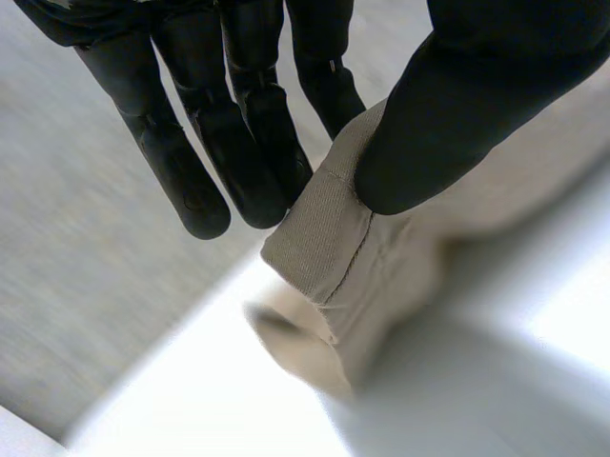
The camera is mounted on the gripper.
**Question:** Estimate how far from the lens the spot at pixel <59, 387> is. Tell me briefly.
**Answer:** Estimated at 56.3 cm.

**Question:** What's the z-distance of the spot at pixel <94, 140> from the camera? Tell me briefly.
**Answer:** Close to 54.4 cm.

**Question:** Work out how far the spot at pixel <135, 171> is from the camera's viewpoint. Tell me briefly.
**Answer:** 56.5 cm or so.

